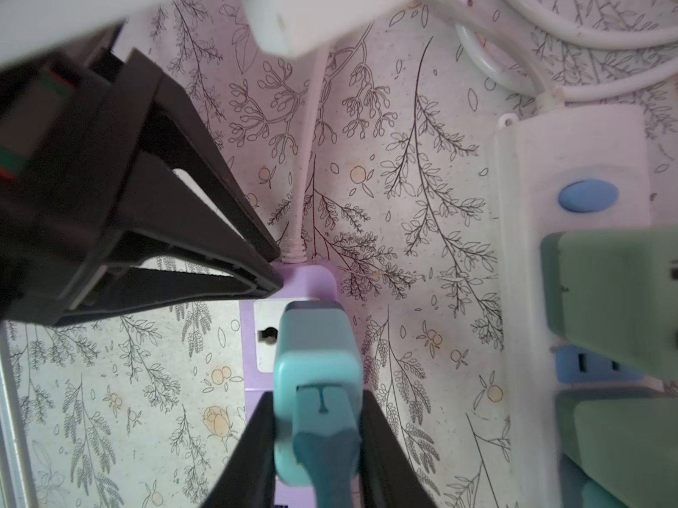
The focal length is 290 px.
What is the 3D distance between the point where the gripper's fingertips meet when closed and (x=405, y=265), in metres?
0.09

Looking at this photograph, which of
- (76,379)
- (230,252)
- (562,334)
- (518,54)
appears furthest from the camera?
(76,379)

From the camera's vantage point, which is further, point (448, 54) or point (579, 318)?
point (448, 54)

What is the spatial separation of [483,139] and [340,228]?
88 millimetres

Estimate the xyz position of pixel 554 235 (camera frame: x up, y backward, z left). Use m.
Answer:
(0.007, -0.124, -0.088)

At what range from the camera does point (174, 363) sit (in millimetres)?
173

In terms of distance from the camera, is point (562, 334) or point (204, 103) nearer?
point (562, 334)

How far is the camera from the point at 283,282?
0.422ft

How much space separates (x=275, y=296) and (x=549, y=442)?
0.14 meters

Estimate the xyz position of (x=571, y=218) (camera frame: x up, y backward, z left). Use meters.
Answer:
(0.014, -0.130, -0.099)

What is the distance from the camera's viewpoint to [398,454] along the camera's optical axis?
0.233 feet

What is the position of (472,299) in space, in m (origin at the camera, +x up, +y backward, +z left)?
(-0.023, -0.163, -0.072)

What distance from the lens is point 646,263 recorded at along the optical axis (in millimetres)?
86

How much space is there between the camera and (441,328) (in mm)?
164

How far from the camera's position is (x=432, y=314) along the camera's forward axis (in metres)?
0.16

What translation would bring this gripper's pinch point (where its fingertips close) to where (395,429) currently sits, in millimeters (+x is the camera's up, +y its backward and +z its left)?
(-45, -72, -38)

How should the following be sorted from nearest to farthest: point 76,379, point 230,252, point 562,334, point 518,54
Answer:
point 230,252 < point 562,334 < point 518,54 < point 76,379

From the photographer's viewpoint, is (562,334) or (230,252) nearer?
(230,252)

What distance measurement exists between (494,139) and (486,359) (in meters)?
0.11

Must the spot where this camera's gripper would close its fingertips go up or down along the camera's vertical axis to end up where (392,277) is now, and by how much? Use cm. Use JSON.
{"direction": "up", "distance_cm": 3.7}

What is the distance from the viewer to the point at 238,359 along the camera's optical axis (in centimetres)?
17.1

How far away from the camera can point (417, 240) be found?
16.2 centimetres

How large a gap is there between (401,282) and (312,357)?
0.09 metres

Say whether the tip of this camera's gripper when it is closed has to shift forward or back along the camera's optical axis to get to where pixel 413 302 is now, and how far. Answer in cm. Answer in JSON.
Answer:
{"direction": "forward", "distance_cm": 6.8}

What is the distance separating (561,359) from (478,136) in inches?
4.24

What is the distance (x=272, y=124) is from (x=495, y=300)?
156 mm

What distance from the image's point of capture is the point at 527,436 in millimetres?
145
